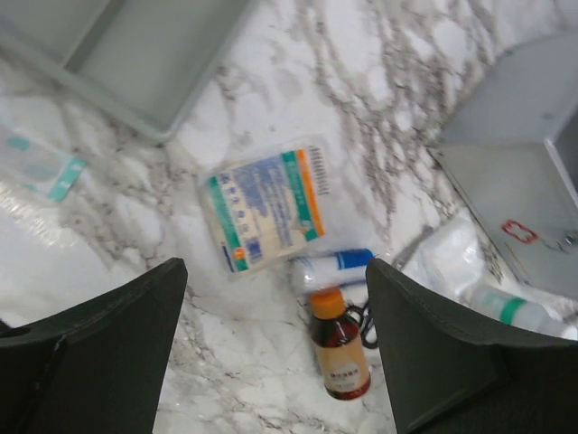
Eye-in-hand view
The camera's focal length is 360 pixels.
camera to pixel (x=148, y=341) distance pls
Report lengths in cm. 10.8
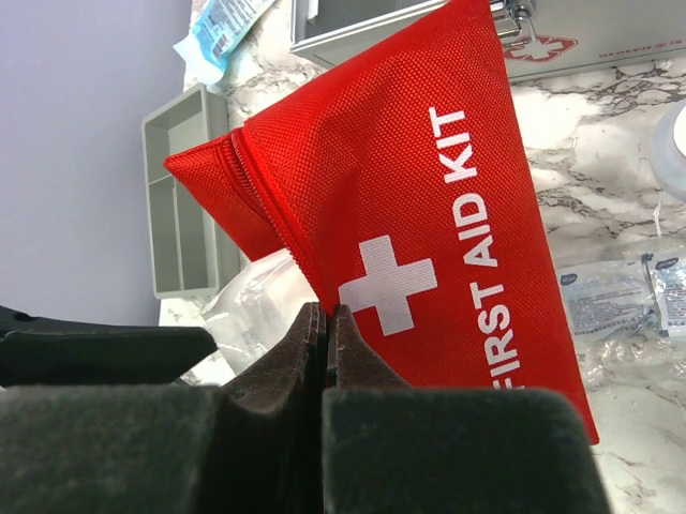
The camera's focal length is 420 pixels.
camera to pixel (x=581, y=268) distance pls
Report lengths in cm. 26.5
